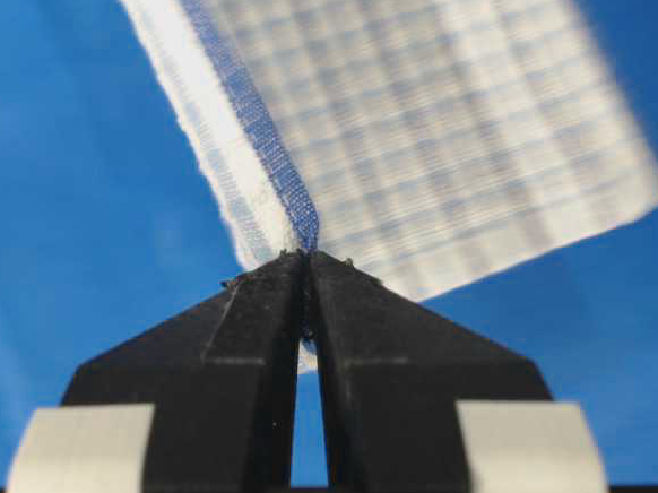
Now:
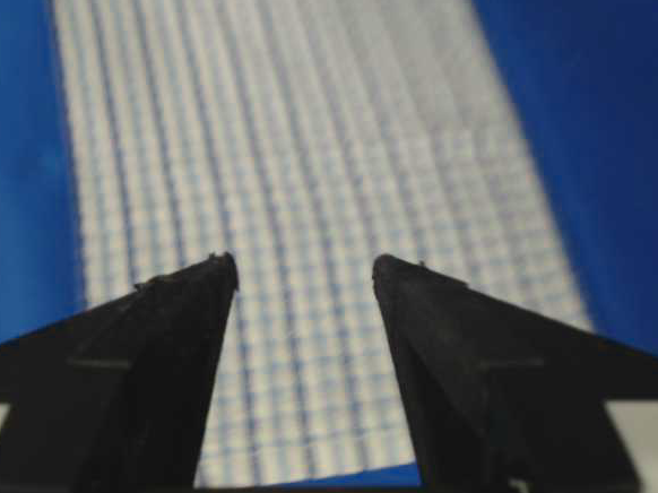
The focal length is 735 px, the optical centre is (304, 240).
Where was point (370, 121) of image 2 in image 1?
out of view
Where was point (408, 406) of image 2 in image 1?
on the gripper
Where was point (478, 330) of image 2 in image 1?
on the gripper
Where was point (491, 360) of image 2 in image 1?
on the gripper
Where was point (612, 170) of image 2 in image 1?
out of view
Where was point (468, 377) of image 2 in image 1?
on the gripper
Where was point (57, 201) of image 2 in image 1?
out of view
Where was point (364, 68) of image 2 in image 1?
out of view
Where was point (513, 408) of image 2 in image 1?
on the gripper
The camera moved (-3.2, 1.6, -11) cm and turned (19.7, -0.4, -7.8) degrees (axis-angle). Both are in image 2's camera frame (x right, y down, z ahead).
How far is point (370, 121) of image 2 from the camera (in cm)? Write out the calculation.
Same point in image 1: out of view, so can't triangulate
Estimated depth ≈ 45.5 cm
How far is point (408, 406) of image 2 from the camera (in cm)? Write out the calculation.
Same point in image 1: it moves with the camera, so can't triangulate
Estimated depth ≈ 13.2 cm
